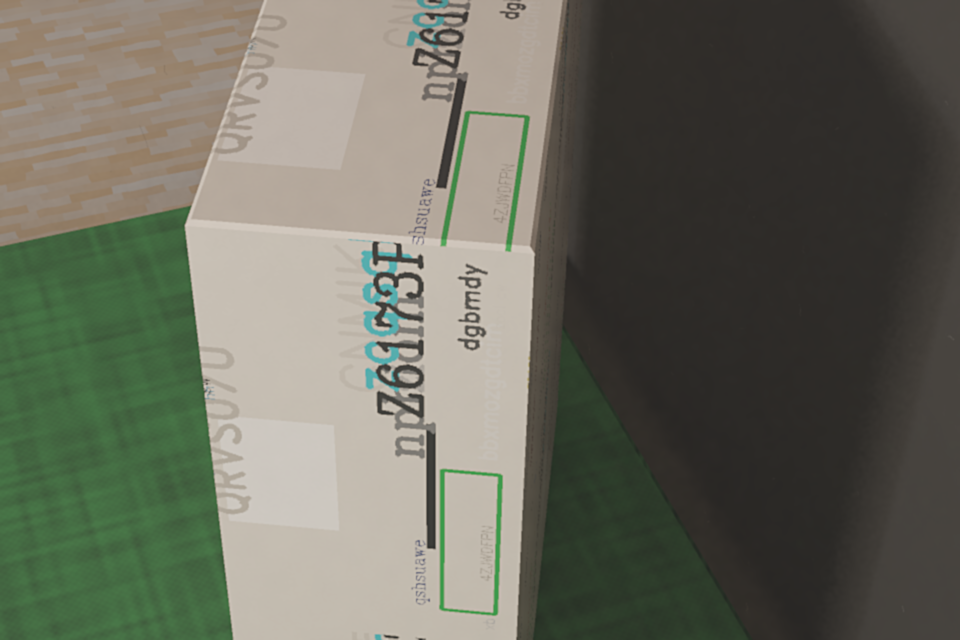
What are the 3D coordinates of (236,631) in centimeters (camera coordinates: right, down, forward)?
(-4.8, 6.2, 36.6)

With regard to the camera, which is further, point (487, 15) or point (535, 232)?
point (487, 15)

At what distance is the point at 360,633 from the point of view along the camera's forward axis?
14.28 inches

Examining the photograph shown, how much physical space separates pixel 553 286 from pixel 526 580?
66mm

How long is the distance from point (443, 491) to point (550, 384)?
0.129 metres

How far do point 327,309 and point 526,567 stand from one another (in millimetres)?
103

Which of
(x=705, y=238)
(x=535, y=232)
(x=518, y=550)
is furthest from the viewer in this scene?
(x=705, y=238)

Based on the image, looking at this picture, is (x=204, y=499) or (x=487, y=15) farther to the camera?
(x=204, y=499)

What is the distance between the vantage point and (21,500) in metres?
0.530

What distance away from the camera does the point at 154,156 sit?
1.835 m

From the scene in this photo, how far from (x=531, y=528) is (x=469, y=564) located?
0.055 m

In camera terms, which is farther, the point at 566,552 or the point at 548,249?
the point at 566,552

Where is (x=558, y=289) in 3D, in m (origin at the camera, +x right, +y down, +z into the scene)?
(0.019, -0.008, 0.460)

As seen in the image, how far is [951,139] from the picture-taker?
384mm

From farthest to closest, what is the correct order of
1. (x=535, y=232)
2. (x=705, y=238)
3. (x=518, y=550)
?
1. (x=705, y=238)
2. (x=518, y=550)
3. (x=535, y=232)

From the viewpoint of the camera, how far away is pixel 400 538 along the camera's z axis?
1.124 ft

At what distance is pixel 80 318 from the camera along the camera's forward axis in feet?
1.928

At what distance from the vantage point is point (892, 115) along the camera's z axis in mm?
404

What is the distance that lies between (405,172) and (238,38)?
172.4cm

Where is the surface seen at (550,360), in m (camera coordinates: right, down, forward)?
(0.017, 0.010, 0.440)

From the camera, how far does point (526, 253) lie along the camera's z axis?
29.3cm

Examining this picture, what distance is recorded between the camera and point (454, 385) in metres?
0.315
